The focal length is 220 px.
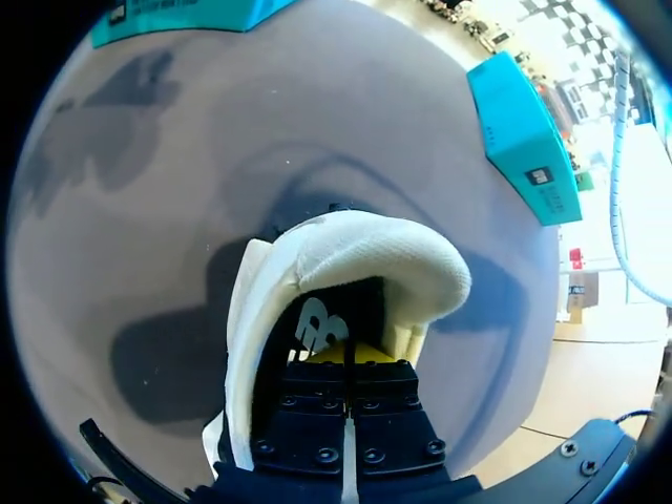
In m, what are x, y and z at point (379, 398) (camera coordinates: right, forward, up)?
(0.011, 0.070, -0.052)

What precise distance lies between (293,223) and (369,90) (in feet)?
0.590

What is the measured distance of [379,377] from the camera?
75 millimetres

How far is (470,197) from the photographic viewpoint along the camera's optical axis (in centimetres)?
25.7

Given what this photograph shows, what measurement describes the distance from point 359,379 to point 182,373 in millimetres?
132

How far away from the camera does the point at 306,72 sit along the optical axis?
164 mm

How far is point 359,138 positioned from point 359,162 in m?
0.027

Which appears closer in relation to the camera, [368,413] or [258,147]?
[368,413]

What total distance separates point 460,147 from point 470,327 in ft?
0.813

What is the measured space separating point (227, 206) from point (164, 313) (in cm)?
8.8

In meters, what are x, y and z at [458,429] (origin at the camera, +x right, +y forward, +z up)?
(0.166, 0.234, -0.265)

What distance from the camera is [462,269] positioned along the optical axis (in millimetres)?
51

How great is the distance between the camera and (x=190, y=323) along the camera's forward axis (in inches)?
4.57

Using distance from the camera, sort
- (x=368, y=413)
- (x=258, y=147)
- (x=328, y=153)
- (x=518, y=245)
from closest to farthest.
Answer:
(x=368, y=413) → (x=258, y=147) → (x=328, y=153) → (x=518, y=245)

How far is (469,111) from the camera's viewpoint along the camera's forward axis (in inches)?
11.91

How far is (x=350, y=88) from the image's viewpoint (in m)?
0.186

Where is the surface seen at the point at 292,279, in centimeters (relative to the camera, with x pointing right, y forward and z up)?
(-1.6, 5.9, -0.6)

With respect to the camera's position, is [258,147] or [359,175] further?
[359,175]

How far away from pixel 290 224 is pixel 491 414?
47.8 centimetres

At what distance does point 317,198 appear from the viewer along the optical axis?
164 millimetres

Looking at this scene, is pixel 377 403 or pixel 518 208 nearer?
pixel 377 403

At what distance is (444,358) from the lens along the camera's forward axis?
216 mm

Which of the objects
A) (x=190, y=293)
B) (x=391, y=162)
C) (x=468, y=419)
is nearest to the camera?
(x=190, y=293)
